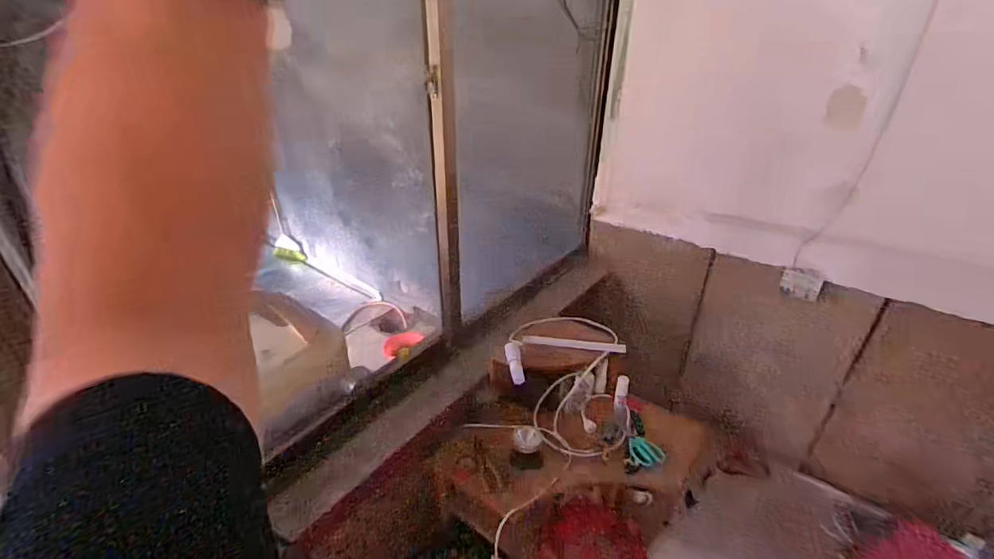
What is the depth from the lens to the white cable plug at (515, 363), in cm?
131.4
